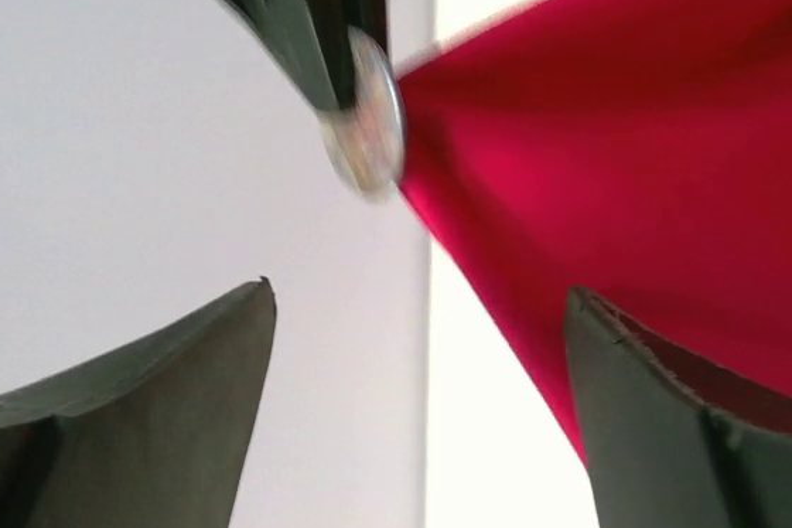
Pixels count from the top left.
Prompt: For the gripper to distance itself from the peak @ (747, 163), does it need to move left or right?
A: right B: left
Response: B

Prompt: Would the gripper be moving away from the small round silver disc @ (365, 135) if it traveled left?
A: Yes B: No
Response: B

